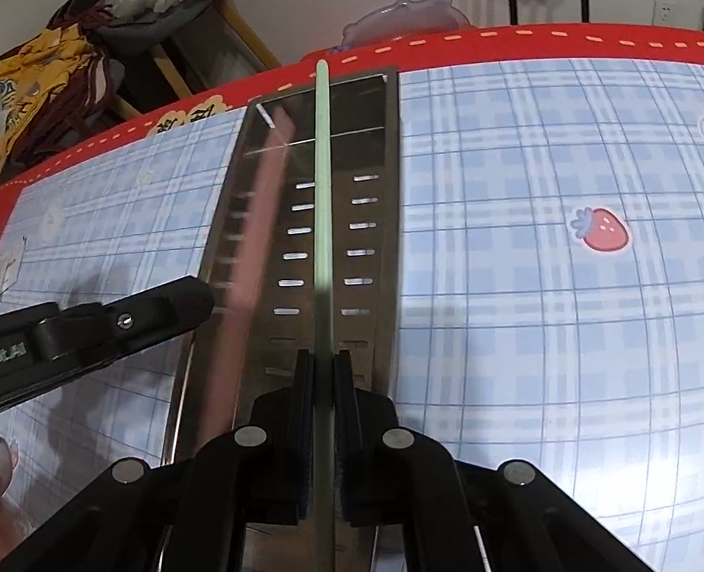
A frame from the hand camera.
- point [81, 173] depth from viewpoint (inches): 14
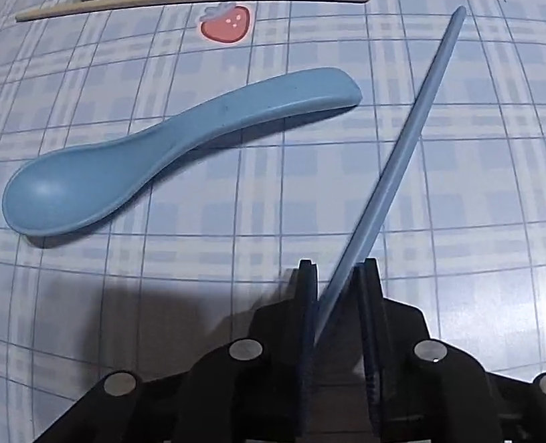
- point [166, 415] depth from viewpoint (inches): 3
